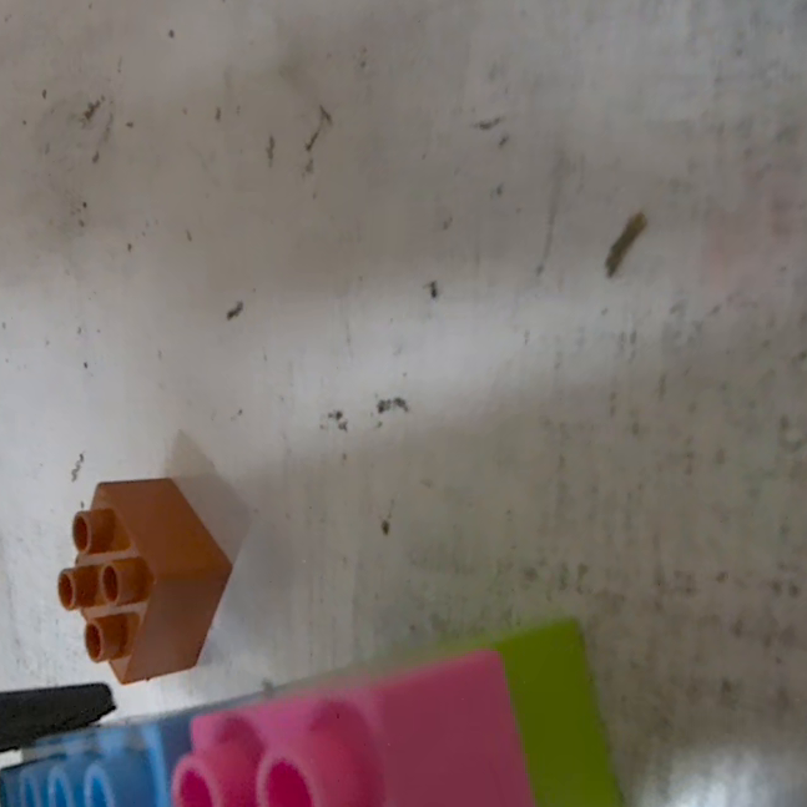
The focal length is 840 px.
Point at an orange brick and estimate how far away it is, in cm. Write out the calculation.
Position in the image: (146, 578)
Opposite edges: (75, 556), (216, 606)
Apparent span = sqrt((216 - 75)^2 + (606 - 556)^2) = 150 px
Physical span ≈ 3.4 cm
Distance from the camera = focal length * physical span / apparent span = 840 * 3.4 / 150 = 19.0 cm
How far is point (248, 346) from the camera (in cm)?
17.1
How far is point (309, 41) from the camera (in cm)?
15.2
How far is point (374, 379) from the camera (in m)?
0.147
